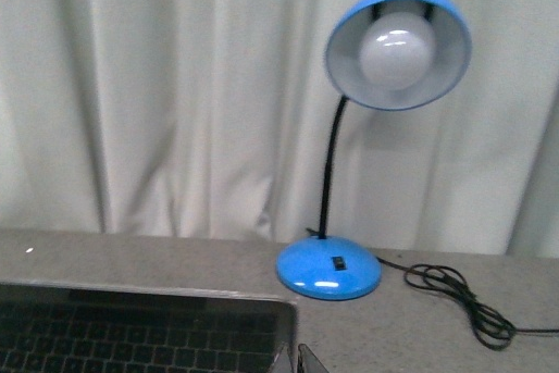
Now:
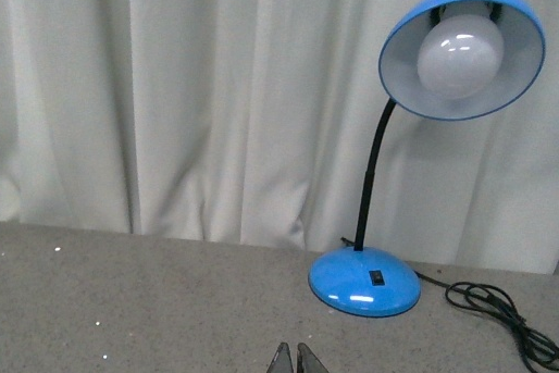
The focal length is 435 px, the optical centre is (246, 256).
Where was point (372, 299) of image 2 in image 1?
[336, 284]
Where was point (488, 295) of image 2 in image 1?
[444, 275]
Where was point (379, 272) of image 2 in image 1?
[340, 258]
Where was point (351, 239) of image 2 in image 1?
[316, 229]
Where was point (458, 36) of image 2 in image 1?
[393, 32]
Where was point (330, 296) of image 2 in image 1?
[296, 283]
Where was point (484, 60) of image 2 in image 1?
[418, 53]
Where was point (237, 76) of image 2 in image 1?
[199, 76]
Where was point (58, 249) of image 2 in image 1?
[29, 250]
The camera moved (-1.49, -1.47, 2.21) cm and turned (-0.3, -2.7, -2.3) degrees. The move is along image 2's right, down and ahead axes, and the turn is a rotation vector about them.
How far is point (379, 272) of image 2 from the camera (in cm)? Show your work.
Match in image 1: (340, 258)
Lens distortion: small
Corrected for the turn = (340, 258) rotated by (0.3, 2.7, 2.3) degrees = (362, 260)
Parallax in x = 362 − 379 = -17 px
Pixels from centre = 362 − 246 = 116 px
Depth = (focal length × move right − pixels from centre × move ahead) / parallax = (435 × (-1.49) − 116 × 2.21) / (-17) = (-648.15 − 256.36) / (-17) = -904.51 / (-17) = 53.2 cm
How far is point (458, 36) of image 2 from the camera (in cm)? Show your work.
Match in image 1: (393, 32)
Lens distortion: small
Corrected for the turn = (393, 32) rotated by (0.3, 2.7, 2.3) degrees = (426, 32)
Parallax in x = 426 − 458 = -32 px
Pixels from centre = 426 − 246 = 180 px
Depth = (focal length × move right − pixels from centre × move ahead) / parallax = (435 × (-1.49) − 180 × 2.21) / (-32) = (-648.15 − 397.8) / (-32) = -1045.95 / (-32) = 32.7 cm
